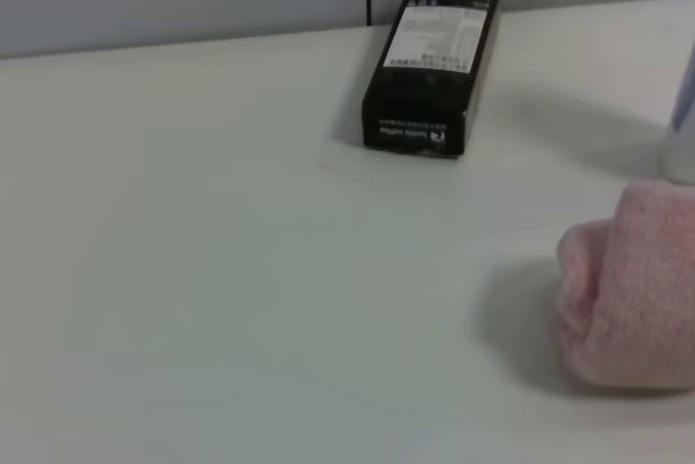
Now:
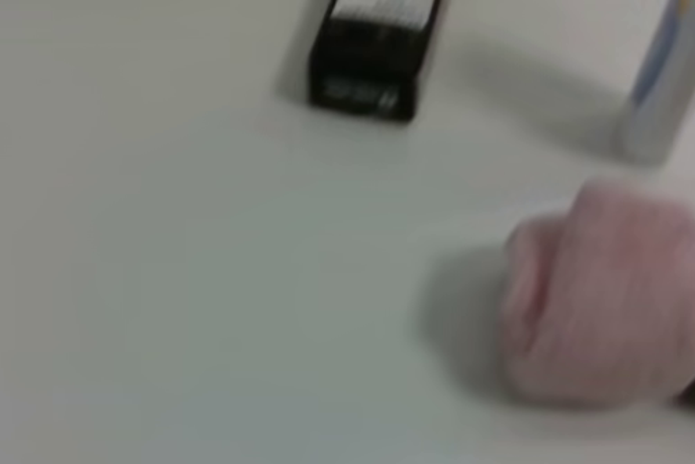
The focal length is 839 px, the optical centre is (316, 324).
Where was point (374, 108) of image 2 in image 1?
[425, 145]
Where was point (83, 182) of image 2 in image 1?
[161, 219]
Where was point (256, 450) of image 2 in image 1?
[325, 444]
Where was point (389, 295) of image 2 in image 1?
[447, 306]
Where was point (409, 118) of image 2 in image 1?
[458, 154]
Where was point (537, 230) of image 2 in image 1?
[586, 232]
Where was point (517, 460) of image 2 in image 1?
[578, 449]
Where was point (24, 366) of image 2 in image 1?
[109, 374]
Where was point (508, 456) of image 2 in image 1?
[570, 445]
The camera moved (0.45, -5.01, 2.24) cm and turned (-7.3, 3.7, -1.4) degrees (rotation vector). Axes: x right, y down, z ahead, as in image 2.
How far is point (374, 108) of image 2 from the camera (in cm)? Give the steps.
Match in image 1: (425, 145)
Lens distortion: small
With the camera's turn undone = (425, 145) rotated by (7.3, -3.7, 1.4) degrees = (379, 33)
Parallax in y = 33 − 108 = -75 px
Pixels from centre = 33 − 324 = -291 px
Depth = (focal length × move down − pixels from centre × move ahead) ÷ parallax = (839 × (-5.01) − (-291) × 2.24) ÷ (-75) = (-4203.39 − (-651.84)) ÷ (-75) = -3551.55 ÷ (-75) = 47.4 cm
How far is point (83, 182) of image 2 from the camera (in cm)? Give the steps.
Match in image 1: (161, 219)
Lens distortion: small
With the camera's turn undone = (161, 219) rotated by (7.3, -3.7, 1.4) degrees = (104, 101)
Parallax in y = 101 − 182 = -81 px
Pixels from centre = 101 − 324 = -223 px
Depth = (focal length × move down − pixels from centre × move ahead) ÷ parallax = (839 × (-5.01) − (-223) × 2.24) ÷ (-81) = (-4203.39 − (-499.52)) ÷ (-81) = -3703.87 ÷ (-81) = 45.7 cm
